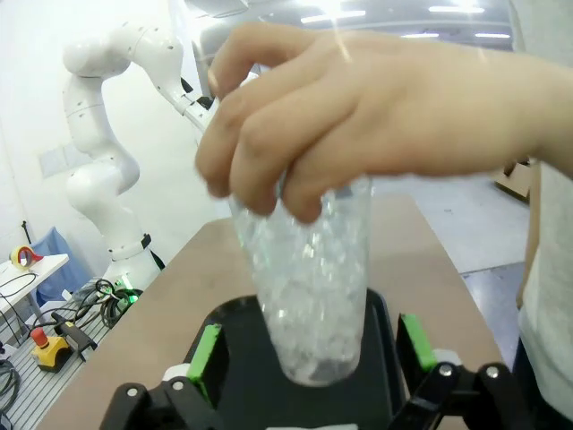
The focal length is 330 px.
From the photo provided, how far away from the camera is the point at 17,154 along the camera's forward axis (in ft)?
6.667

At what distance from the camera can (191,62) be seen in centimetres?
178.9

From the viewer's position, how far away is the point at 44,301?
181.0 centimetres

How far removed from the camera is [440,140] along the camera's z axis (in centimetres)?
10.4

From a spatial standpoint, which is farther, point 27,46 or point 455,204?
point 455,204

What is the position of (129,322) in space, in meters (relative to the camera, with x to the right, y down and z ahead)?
(-0.265, 0.171, 0.515)

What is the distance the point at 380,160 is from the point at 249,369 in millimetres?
320

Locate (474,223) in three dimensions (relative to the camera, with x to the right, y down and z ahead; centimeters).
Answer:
(164.0, -1.6, 242.2)

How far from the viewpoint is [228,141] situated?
0.137 m

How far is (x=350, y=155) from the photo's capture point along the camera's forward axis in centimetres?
11.5

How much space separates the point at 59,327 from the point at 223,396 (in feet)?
2.080

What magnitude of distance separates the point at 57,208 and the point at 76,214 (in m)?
0.214

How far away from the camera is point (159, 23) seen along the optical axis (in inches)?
23.62

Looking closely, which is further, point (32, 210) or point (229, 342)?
point (32, 210)

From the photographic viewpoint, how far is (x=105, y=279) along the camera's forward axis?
804mm

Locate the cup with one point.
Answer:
(313, 288)

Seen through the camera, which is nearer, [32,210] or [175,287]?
[175,287]

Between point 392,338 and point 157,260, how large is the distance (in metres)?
0.770
